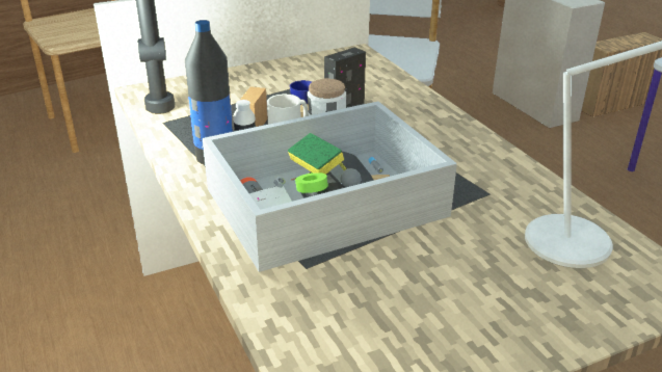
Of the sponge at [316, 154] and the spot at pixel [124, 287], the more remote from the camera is the spot at pixel [124, 287].
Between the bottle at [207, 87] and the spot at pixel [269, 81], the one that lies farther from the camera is the spot at pixel [269, 81].
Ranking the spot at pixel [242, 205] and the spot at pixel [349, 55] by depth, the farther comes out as the spot at pixel [349, 55].
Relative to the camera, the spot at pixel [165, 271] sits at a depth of 2.24 m.
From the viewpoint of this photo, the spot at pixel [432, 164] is 1.35 m away.
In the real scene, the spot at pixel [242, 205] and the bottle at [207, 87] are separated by 0.33 m, point to point.
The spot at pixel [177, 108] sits 1.76 m from the camera.
